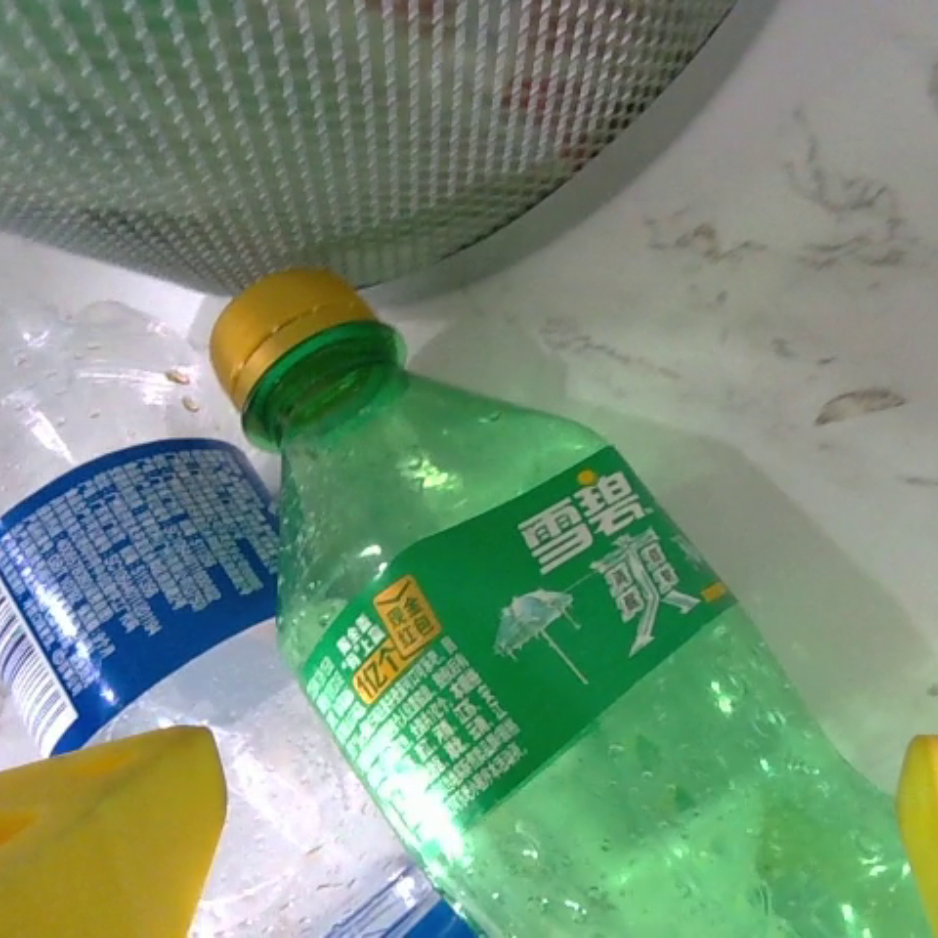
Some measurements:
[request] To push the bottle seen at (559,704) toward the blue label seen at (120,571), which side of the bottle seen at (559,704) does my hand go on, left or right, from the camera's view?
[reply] Right
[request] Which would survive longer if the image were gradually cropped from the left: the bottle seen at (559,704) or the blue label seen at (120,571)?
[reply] The bottle
